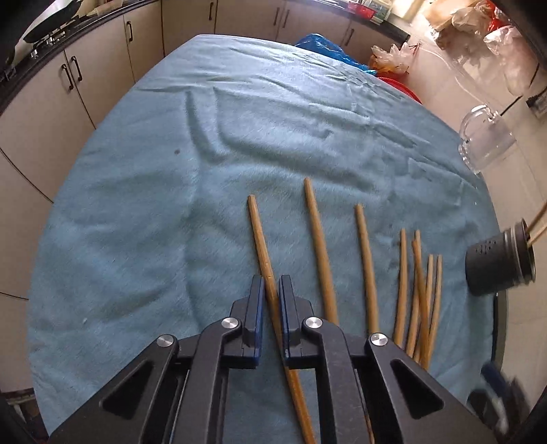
Between the surface at <251, 183> and the surface at <284, 314>, which is nearer the lens?
a. the surface at <251, 183>
b. the surface at <284, 314>
b
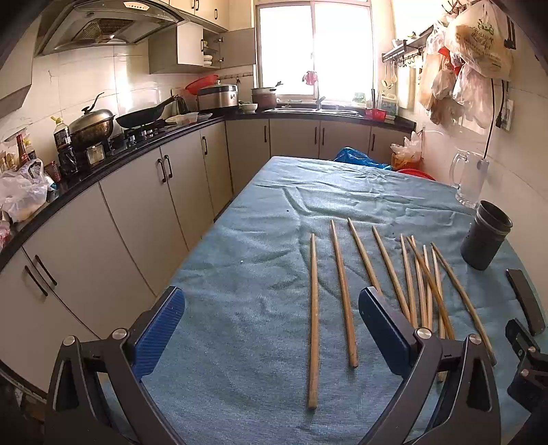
Between the surface at <315, 198> and the surface at <228, 157>, which is nearer the lens?
a. the surface at <315, 198>
b. the surface at <228, 157>
a
